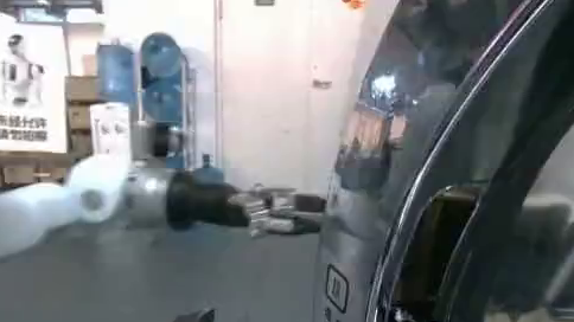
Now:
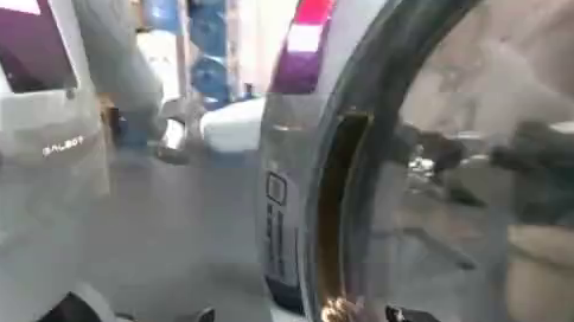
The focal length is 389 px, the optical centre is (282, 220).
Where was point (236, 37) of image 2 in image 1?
[193, 109]
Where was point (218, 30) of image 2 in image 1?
[174, 101]
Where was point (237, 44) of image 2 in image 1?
[194, 115]
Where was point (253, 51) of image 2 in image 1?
[211, 122]
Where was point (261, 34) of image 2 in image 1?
[219, 106]
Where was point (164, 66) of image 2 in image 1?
[117, 136]
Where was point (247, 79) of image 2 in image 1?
[204, 150]
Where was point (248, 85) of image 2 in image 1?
[205, 156]
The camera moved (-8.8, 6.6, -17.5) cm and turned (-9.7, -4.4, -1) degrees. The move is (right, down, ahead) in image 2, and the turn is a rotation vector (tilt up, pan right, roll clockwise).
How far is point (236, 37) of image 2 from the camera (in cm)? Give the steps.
Match in image 1: (193, 109)
Lens distortion: small
Corrected for the turn = (193, 109) rotated by (9.7, 4.4, 1) degrees = (222, 34)
Parallax in x = 222 - 236 = -14 px
Pixels from centre = 222 - 282 = -60 px
Depth = (focal length * move right - pixels from centre * move ahead) / parallax = (389 * (-8.8) - (-60) * (-17.5)) / (-14) = (-3423.2 - 1050) / (-14) = -4473.2 / (-14) = 319.5 cm
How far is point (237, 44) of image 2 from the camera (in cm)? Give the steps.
Match in image 1: (194, 115)
Lens distortion: small
Corrected for the turn = (194, 115) rotated by (9.7, 4.4, 1) degrees = (223, 41)
Parallax in x = 223 - 237 = -14 px
Pixels from centre = 223 - 282 = -59 px
Depth = (focal length * move right - pixels from centre * move ahead) / parallax = (389 * (-8.8) - (-59) * (-17.5)) / (-14) = (-3423.2 - 1032.5) / (-14) = -4455.7 / (-14) = 318.3 cm
